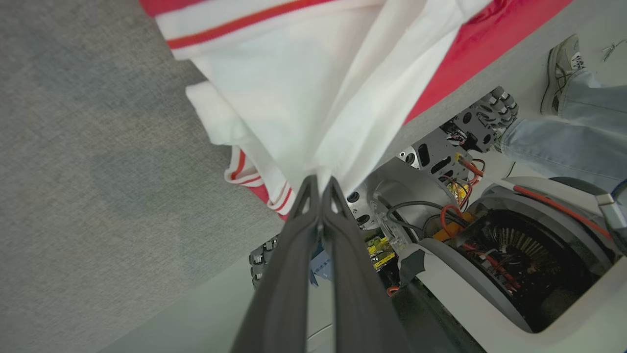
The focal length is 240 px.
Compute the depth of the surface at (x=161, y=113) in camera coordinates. Roughly 12.1 cm.
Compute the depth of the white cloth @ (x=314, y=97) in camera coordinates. Roughly 12.6 cm.
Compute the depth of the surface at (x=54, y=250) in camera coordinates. Roughly 13.3 cm.
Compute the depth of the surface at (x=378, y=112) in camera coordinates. Roughly 12.6 cm.
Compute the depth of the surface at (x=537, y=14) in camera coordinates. Roughly 17.9 cm.
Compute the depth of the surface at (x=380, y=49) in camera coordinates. Roughly 11.9 cm.
